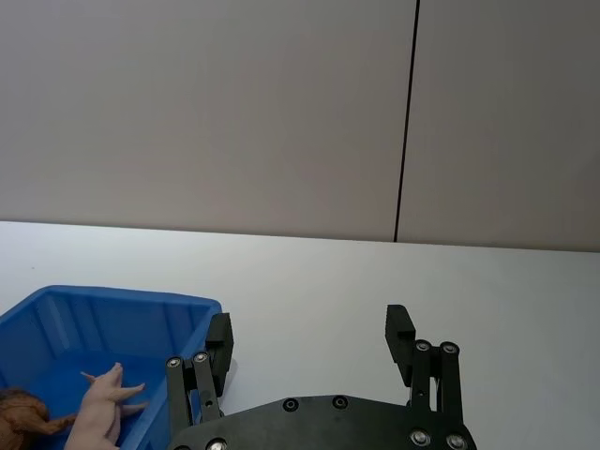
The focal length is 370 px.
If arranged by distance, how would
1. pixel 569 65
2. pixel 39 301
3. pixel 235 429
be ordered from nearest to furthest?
1. pixel 235 429
2. pixel 39 301
3. pixel 569 65

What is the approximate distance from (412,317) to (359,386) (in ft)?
0.39

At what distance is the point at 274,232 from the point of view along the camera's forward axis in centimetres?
60.0

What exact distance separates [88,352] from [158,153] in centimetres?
31.8

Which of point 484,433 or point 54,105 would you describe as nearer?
point 484,433

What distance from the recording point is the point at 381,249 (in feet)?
1.78

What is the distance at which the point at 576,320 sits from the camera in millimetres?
394

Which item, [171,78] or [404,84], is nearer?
[404,84]

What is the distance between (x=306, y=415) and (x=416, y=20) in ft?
1.58

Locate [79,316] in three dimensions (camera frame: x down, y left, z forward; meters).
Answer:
(0.086, 0.206, 0.345)

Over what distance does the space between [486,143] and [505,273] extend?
0.17 metres

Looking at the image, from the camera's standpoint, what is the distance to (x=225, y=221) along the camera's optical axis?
0.61 metres

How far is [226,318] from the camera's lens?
16.8 cm

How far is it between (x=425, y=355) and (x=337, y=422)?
0.06 m

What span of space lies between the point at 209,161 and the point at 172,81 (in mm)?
124

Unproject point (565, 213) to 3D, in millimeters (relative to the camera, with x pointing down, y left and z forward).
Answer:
(-17, -371, 508)

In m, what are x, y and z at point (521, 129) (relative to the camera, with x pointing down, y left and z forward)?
(-0.123, -0.289, 0.473)

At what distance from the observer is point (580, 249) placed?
52.7 cm

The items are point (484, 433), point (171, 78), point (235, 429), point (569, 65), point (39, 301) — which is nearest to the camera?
point (235, 429)

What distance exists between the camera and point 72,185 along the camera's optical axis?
617mm

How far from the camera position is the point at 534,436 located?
10.88 inches

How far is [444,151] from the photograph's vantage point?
1.646 ft
